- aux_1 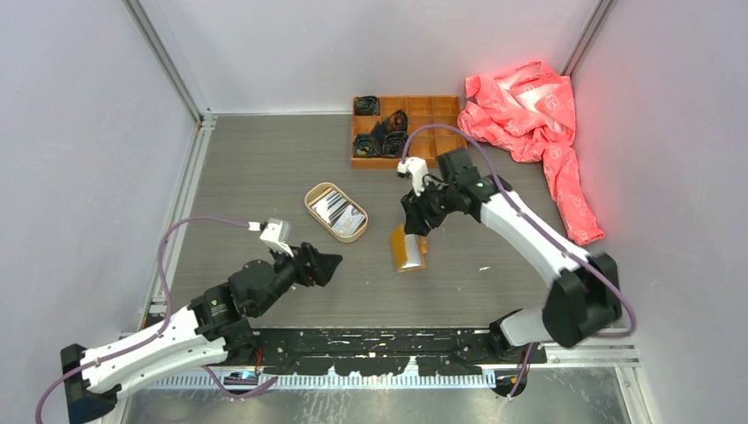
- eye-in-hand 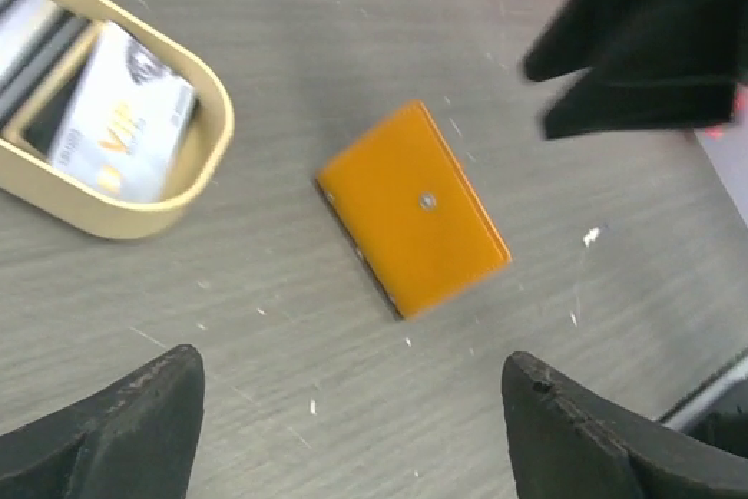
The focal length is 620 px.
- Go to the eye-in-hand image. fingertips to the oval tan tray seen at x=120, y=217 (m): 0.170
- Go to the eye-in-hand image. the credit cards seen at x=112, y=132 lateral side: left
